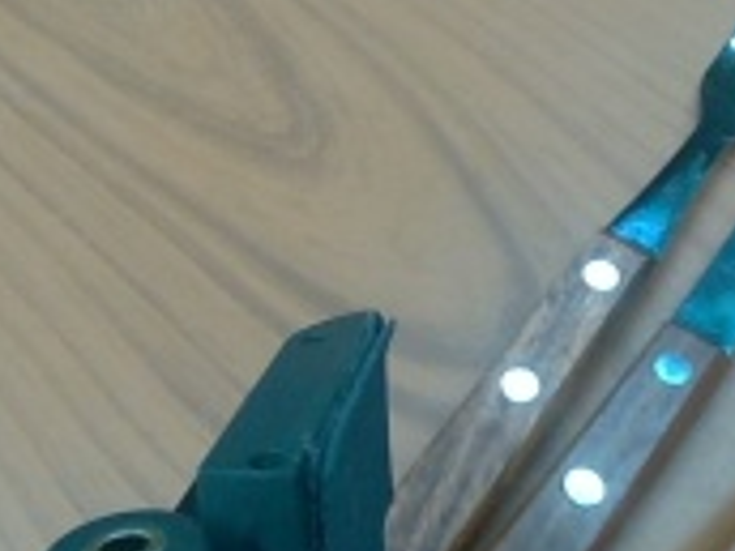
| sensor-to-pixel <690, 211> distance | 7.1 inches. |
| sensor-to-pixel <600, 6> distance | 8.7 inches. |
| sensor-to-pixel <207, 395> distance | 6.8 inches. |
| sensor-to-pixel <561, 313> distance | 6.3 inches. |
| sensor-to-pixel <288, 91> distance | 8.6 inches. |
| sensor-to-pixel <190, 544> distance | 2.8 inches. |
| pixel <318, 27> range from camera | 9.0 inches. |
